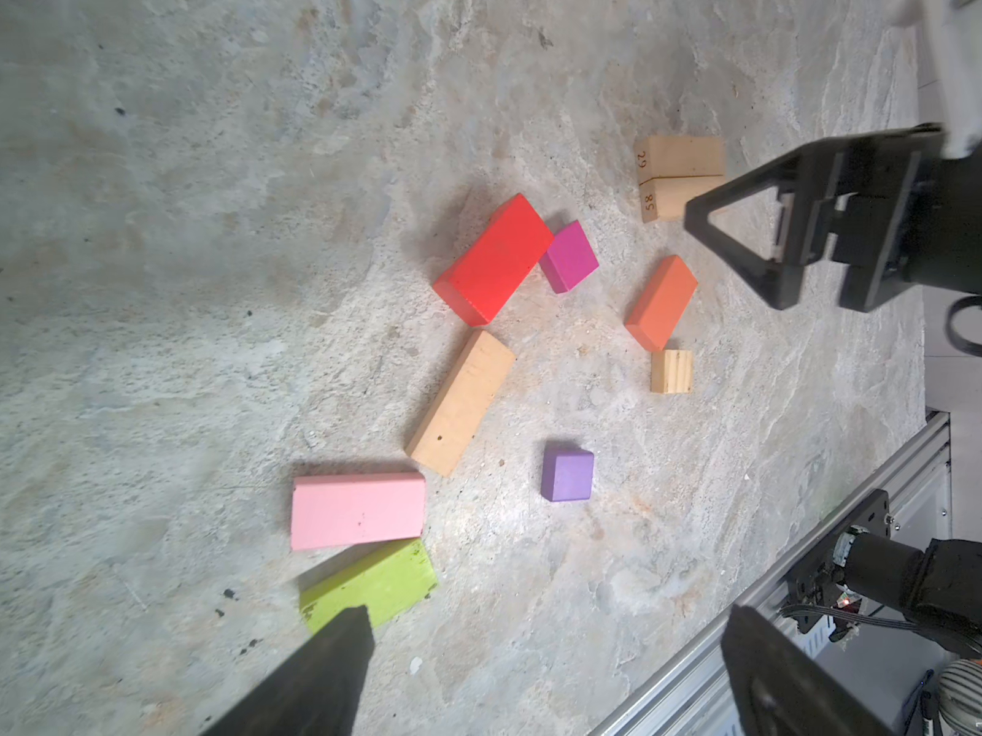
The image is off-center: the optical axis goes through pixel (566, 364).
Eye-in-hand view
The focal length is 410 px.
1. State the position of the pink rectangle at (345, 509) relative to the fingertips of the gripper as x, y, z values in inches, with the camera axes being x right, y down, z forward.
(-3.8, 0.1, 4.1)
